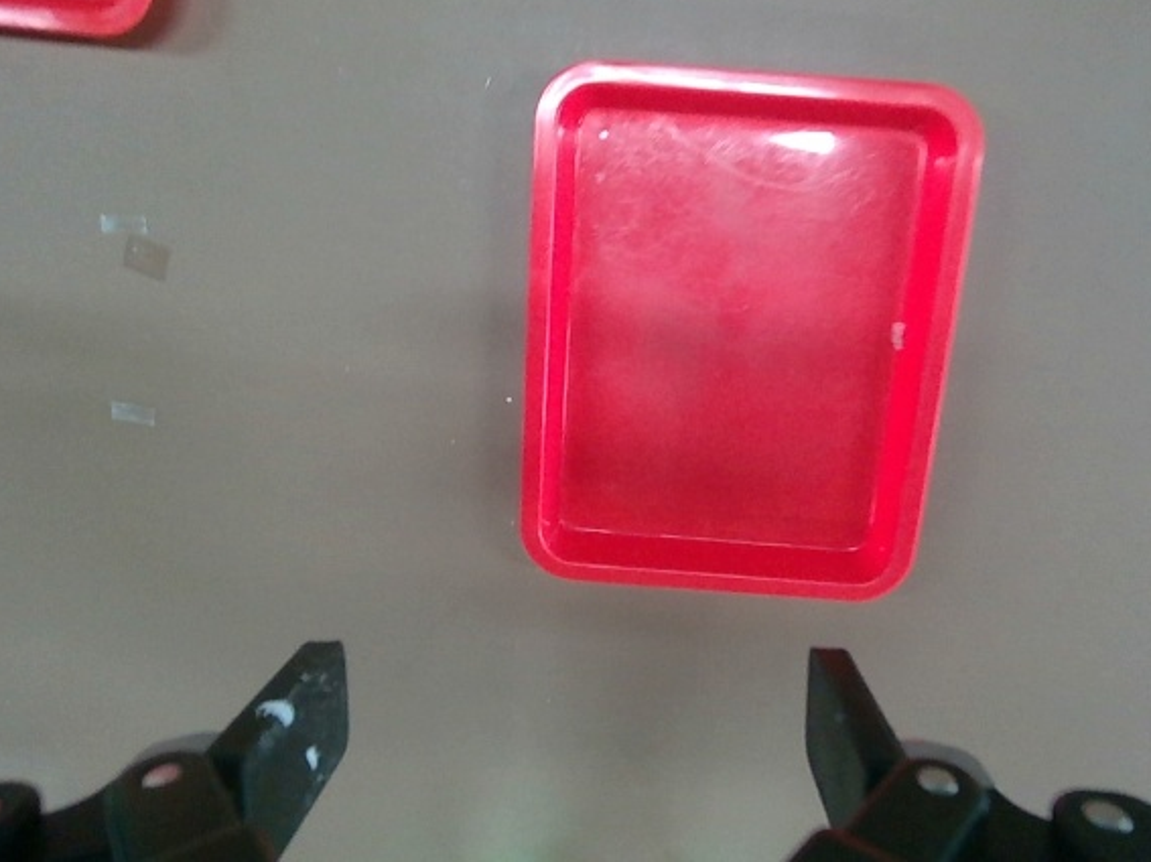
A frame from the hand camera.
Let me know the depth of the red tray near [750, 238]. Round it. Reply in plain English.
Answer: That's 51 cm.
Width of the red tray near [750, 238] greater than 10 cm? True or false?
Answer: true
